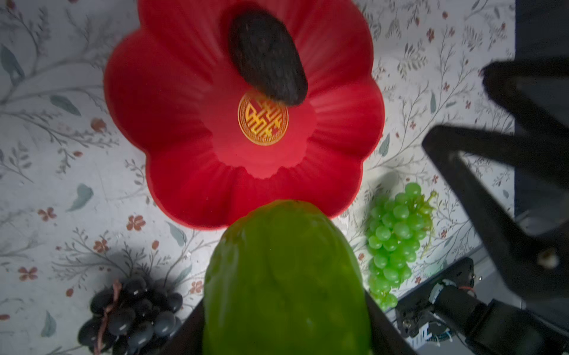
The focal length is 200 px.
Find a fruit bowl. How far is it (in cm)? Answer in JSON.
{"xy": [238, 152], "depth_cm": 22.7}
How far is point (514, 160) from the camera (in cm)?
7.8
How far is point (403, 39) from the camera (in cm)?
28.2
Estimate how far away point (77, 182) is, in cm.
18.5
